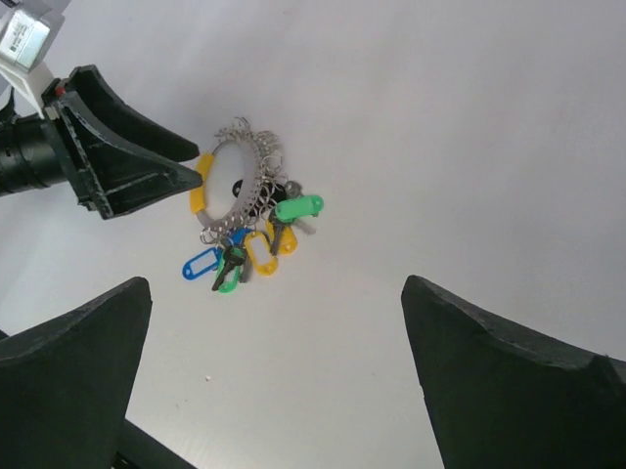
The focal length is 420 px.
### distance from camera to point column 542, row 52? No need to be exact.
Roughly 0.44m

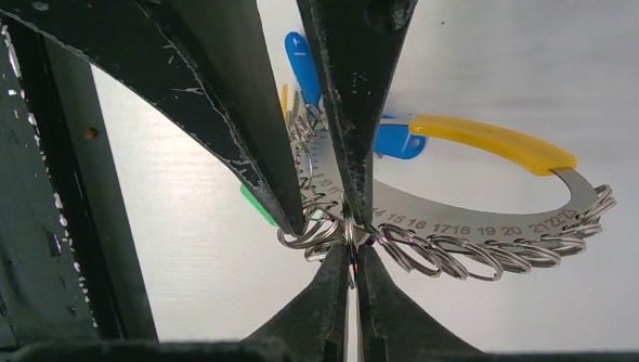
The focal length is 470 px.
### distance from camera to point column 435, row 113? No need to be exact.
Roughly 0.27m

